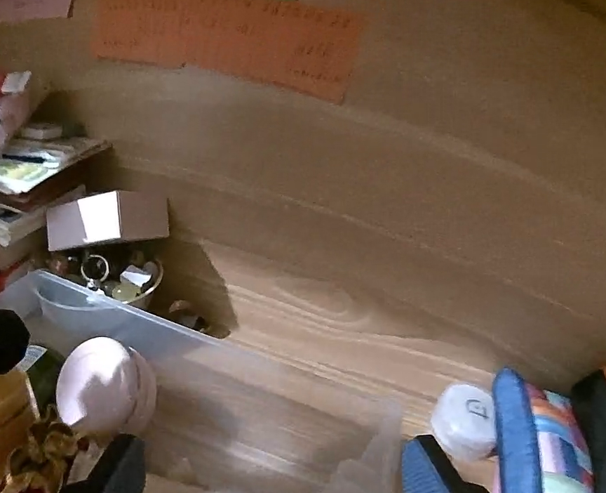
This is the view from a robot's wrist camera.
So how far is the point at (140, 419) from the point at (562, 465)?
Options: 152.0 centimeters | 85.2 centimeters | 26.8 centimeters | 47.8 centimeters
26.8 centimeters

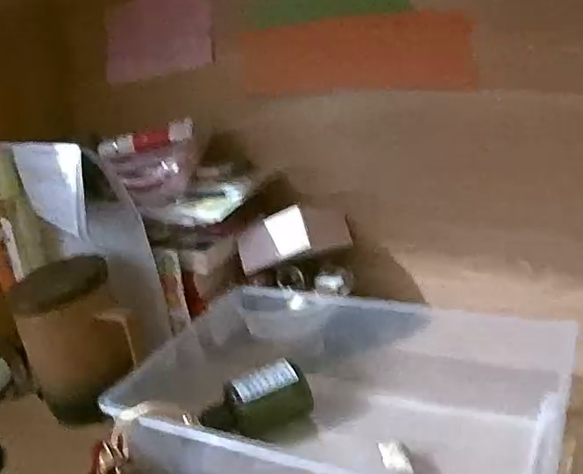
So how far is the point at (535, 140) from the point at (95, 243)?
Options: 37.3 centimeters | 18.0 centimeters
37.3 centimeters

